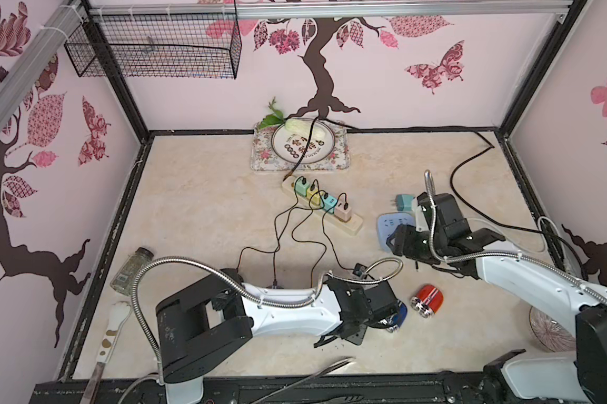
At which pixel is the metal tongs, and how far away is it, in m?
(349, 361), 0.805 m
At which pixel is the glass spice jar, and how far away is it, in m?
(132, 271), 0.891 m
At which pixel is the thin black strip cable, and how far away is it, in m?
(319, 119), 1.237 m
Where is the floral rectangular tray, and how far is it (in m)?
(263, 157), 1.159 m
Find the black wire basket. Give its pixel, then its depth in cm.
(208, 47), 80.9 cm
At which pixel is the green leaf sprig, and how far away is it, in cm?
(276, 118), 120.7 cm
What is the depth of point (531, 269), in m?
0.54
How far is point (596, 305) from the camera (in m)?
0.46
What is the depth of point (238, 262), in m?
0.93
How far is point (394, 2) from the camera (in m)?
0.96
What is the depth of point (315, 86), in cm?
116.0
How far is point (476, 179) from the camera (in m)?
1.12
